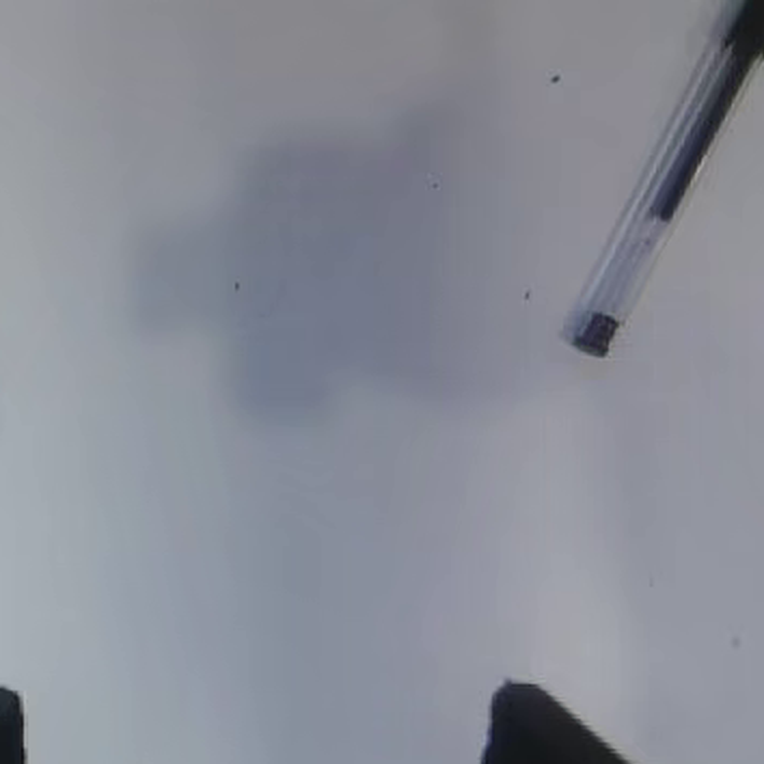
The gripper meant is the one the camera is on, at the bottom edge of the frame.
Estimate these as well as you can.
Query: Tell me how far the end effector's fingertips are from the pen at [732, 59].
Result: 232 mm
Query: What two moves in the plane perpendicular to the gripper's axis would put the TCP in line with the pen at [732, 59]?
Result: right 119 mm, up 75 mm
